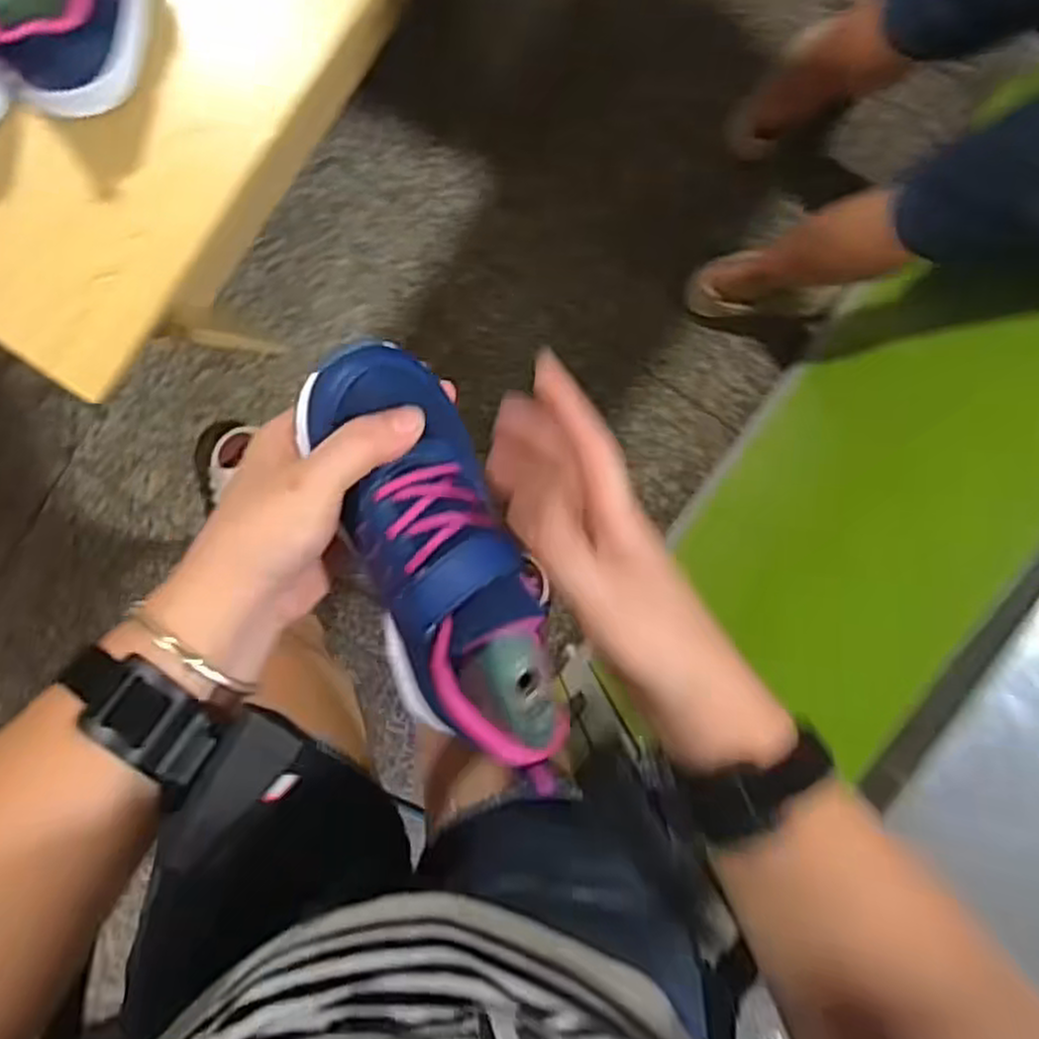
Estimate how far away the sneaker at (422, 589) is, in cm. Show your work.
Opposite edges: (362, 343), (542, 792)
Actual size across the view: about 23.0 cm
Size in pixels = sqrt((542 - 362)^2 + (792 - 343)^2) = 484 px
Focal length: about 790 px
Depth = focal length * actual size / size in pixels = 790 * 23.0 / 484 = 37.5 cm
